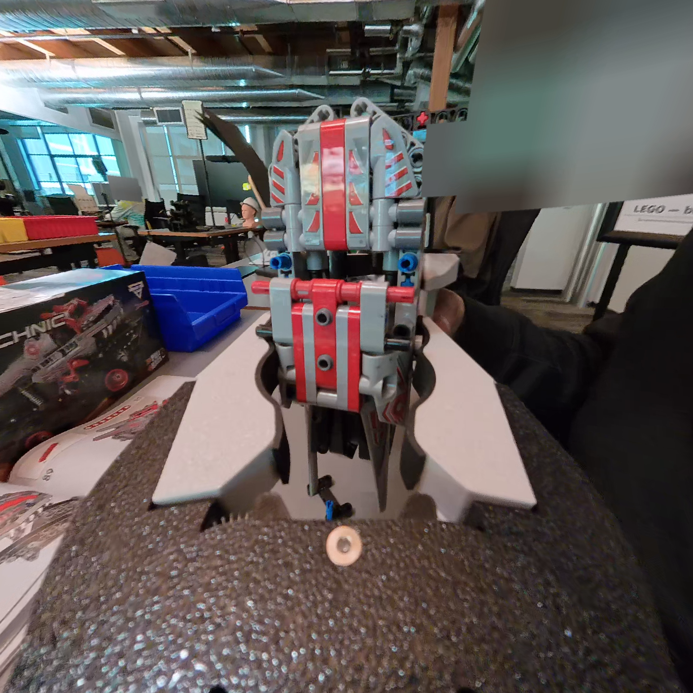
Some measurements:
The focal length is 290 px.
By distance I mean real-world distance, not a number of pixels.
Input: How far is the spot at pixel (675, 376) to the spot at pixel (683, 354)?
Output: 17 millimetres
Input: I want to know how far the spot at pixel (280, 168) is from the camera.
A. 100 millimetres B. 46 millimetres
Output: A.
Input: How far into the scene is the spot at pixel (683, 354), counting from the camera?
A. 63 millimetres B. 117 millimetres C. 216 millimetres
Output: C.
Input: Who's farther from the camera here, the spot at pixel (621, 442) or the spot at pixel (412, 69)?
A. the spot at pixel (412, 69) B. the spot at pixel (621, 442)
Output: A.
Input: distance the spot at pixel (621, 442) and the spot at pixel (9, 180)
A. 24227 millimetres B. 4305 millimetres C. 13620 millimetres D. 7657 millimetres
Output: D.
Input: Estimate how far the spot at pixel (412, 69) lies from the spot at pixel (124, 279) in the physical scene.
A. 3457 millimetres B. 7812 millimetres C. 2300 millimetres D. 5197 millimetres
Output: D.
Input: The spot at pixel (675, 376) is how far from the camera?
A. 217 millimetres B. 847 millimetres C. 1672 millimetres D. 429 millimetres
Output: A.
Input: Which is the more distant of the spot at pixel (9, 180) and the spot at pixel (124, 279)?
A. the spot at pixel (9, 180) B. the spot at pixel (124, 279)
Output: A.
